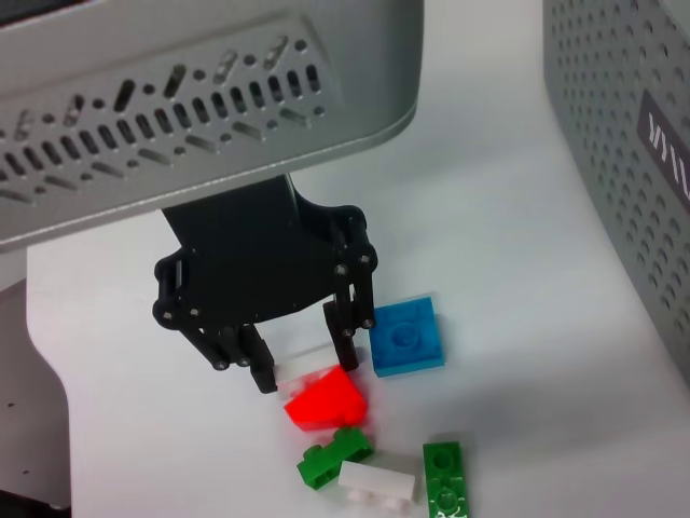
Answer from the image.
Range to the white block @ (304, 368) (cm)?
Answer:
approximately 29.9 centimeters
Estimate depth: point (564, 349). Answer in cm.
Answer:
approximately 28.6 centimeters
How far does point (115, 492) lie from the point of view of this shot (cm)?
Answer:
approximately 30.6 centimeters
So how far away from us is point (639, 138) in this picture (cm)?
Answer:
approximately 22.3 centimeters
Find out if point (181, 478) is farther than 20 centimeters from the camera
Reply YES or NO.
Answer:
YES
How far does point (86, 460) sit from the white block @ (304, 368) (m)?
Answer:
approximately 0.117 meters
